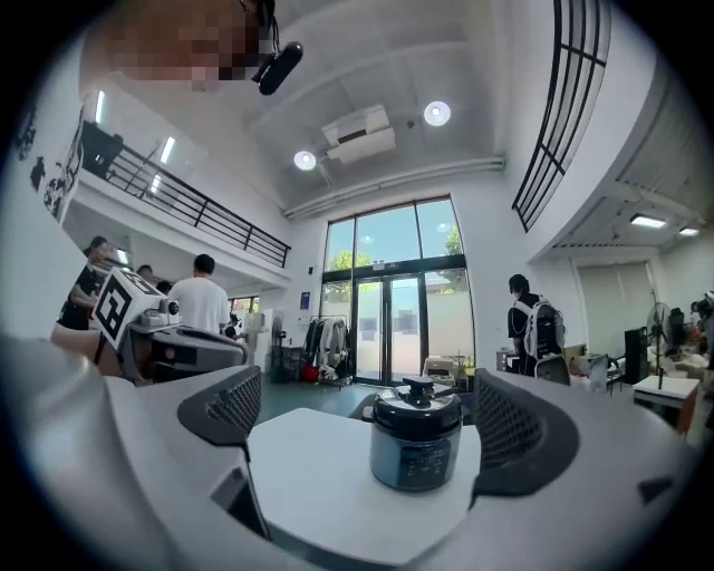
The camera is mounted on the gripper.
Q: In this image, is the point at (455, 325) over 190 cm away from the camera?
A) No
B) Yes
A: B
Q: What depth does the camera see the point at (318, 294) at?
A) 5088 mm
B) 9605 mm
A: A
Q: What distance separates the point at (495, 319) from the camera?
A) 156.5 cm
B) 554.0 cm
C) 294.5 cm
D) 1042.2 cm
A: C
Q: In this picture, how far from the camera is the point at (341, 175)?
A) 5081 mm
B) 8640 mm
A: A
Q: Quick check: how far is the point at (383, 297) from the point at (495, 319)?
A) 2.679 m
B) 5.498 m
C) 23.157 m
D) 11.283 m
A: A
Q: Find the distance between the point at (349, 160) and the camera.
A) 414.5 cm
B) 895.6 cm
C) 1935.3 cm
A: A
